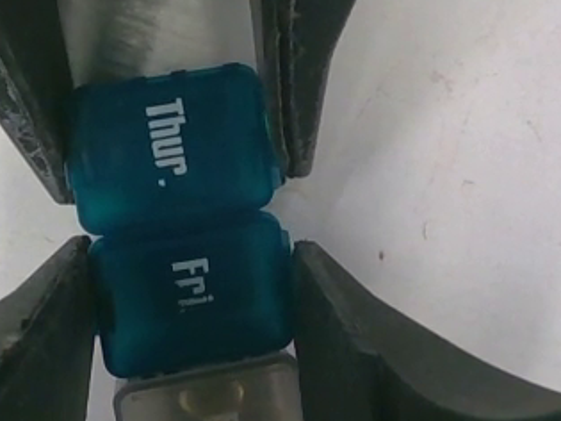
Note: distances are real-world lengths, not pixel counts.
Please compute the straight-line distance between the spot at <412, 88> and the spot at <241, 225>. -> 56 mm.
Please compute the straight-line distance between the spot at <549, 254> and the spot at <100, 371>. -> 111 mm.
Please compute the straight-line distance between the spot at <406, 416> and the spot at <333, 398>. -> 35 mm.
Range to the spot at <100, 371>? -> 158 mm.
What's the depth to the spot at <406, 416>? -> 70 mm.
